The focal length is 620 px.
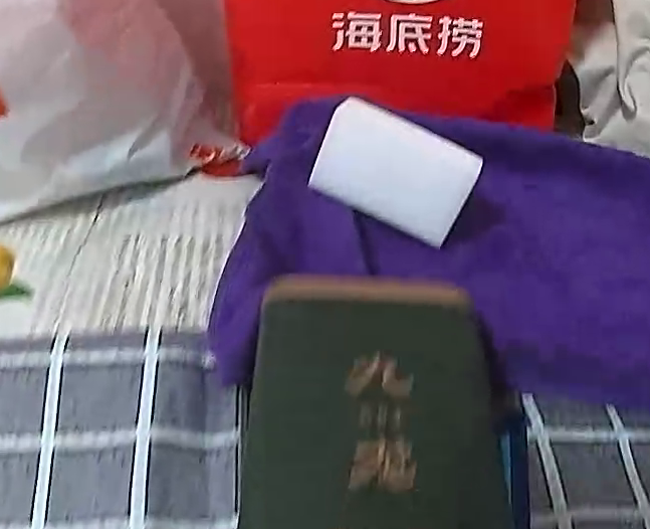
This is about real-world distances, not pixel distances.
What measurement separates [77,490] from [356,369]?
0.119 metres

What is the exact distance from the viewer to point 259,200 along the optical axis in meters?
0.302

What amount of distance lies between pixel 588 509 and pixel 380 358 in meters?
0.113

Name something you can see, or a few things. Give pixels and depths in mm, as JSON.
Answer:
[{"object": "dark green book", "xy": [377, 460], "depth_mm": 167}]

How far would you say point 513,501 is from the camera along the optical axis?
223 mm

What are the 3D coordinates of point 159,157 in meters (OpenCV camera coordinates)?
(-0.101, -0.071, 0.376)

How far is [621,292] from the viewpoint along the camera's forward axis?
1.074ft

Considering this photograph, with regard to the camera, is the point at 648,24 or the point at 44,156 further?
the point at 648,24

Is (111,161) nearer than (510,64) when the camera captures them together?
Yes

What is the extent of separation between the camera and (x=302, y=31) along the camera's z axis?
1.262 ft

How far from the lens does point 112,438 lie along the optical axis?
22.9cm

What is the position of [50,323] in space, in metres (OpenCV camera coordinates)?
(-0.138, 0.024, 0.292)

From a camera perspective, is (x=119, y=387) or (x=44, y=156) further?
(x=44, y=156)

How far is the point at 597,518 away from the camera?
0.217 meters

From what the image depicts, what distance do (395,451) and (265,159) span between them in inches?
8.67

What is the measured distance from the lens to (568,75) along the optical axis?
1.435ft

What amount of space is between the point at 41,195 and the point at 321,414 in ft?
0.842

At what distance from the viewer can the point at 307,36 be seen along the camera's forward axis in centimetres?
38.7
